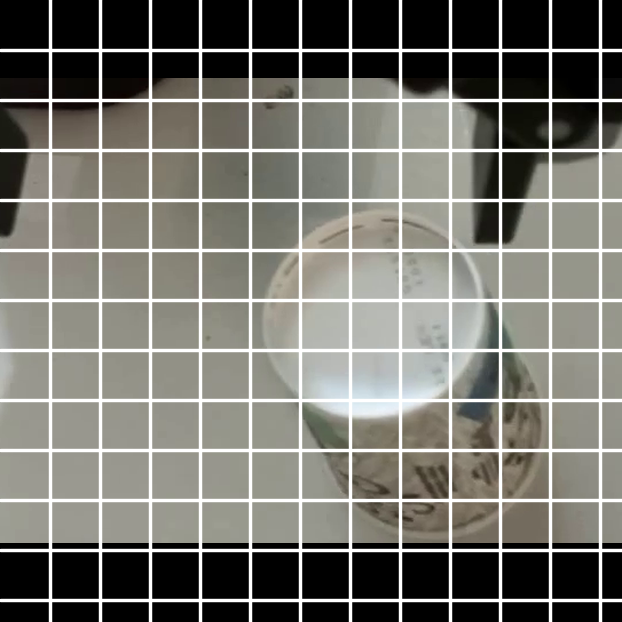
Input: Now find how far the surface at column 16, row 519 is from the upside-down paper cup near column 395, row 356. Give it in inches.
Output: 8.5 inches.
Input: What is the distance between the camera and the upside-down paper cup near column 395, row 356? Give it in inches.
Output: 8.2 inches.
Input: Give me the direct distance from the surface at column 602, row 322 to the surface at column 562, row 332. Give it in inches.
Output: 0.7 inches.
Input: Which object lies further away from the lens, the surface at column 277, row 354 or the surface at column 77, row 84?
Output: The surface at column 77, row 84.
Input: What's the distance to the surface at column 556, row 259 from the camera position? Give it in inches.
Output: 13.2 inches.
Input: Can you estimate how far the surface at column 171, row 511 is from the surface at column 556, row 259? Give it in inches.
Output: 7.2 inches.
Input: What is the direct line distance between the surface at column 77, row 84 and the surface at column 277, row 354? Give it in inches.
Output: 10.2 inches.
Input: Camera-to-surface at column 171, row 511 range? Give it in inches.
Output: 13.4 inches.
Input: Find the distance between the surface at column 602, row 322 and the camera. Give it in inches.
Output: 12.6 inches.
